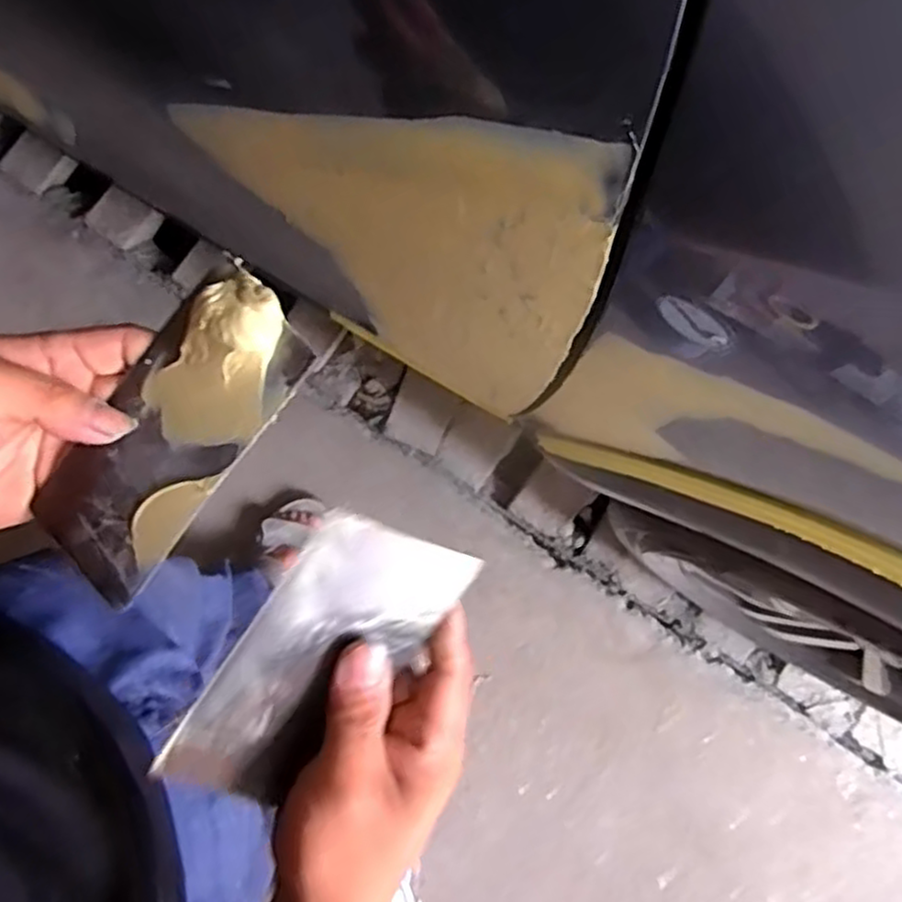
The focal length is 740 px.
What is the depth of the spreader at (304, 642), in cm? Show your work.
Endpoints: (407, 534), (226, 793)
True size ≈ 13.2 cm
Size in pixels = √((407 − 226)² + (793 − 534)²) = 316 px
Distance = focal length × true size / size in pixels = 740 × 13.2 / 316 = 30.9 cm
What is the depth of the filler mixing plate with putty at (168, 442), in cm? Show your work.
Endpoints: (277, 296), (70, 562)
True size ≈ 13.8 cm
Size in pixels = √((277 − 70)² + (562 − 296)²) = 337 px
Distance = focal length × true size / size in pixels = 740 × 13.8 / 337 = 30.3 cm
